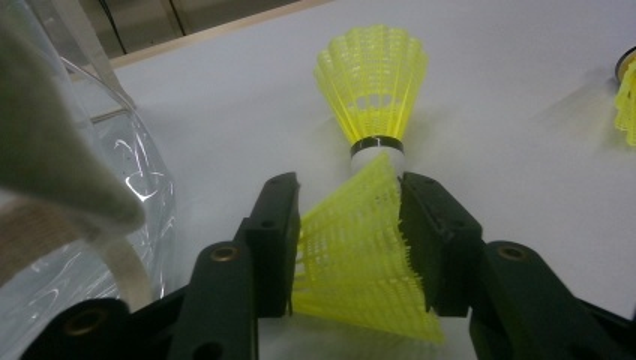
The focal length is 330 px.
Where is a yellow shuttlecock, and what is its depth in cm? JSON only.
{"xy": [369, 71], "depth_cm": 16.6}
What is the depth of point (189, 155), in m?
0.208
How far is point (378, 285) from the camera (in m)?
0.092
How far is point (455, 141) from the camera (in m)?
0.186
